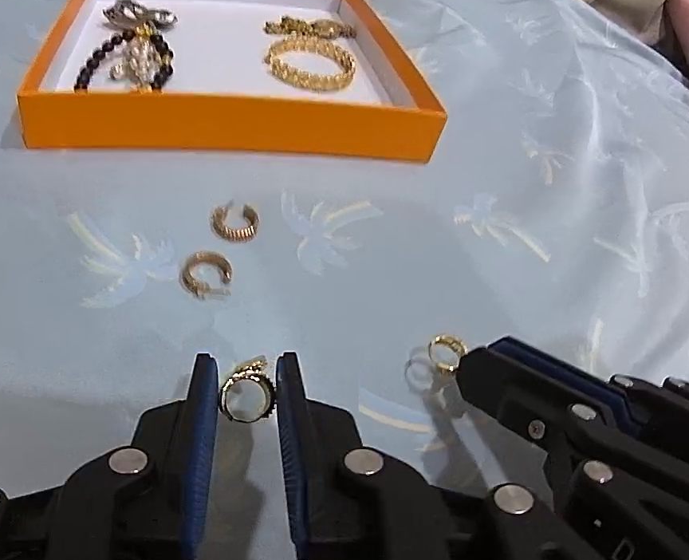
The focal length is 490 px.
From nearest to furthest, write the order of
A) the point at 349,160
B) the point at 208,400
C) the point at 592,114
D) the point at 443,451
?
the point at 208,400
the point at 443,451
the point at 349,160
the point at 592,114

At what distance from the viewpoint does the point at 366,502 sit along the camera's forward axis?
0.251 feet

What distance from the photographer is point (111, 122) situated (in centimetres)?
18.9

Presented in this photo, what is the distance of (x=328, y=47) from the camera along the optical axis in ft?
1.00

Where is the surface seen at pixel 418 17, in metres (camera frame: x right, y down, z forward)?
(0.072, -0.220, 0.375)

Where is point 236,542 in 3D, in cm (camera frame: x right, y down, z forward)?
(-2.6, 7.2, 11.8)

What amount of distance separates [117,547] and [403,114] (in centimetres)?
21.3

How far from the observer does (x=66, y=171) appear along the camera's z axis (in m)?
0.18

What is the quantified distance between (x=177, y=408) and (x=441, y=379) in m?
0.10

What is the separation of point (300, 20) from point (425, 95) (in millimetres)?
153

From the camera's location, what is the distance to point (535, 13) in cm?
44.2

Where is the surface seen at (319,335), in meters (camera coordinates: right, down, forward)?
(-0.008, 0.019, 0.168)

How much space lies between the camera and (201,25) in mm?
299

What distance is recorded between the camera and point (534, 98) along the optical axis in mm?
350

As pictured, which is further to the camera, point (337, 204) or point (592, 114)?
point (592, 114)

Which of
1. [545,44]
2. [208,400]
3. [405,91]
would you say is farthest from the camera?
[545,44]

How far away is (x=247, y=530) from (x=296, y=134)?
16.9cm

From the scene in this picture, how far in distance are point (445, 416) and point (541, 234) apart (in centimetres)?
12.6

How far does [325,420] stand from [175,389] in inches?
2.53

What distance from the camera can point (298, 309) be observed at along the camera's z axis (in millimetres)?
173

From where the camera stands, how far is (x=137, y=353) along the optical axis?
144 millimetres

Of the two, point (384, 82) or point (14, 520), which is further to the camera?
point (384, 82)
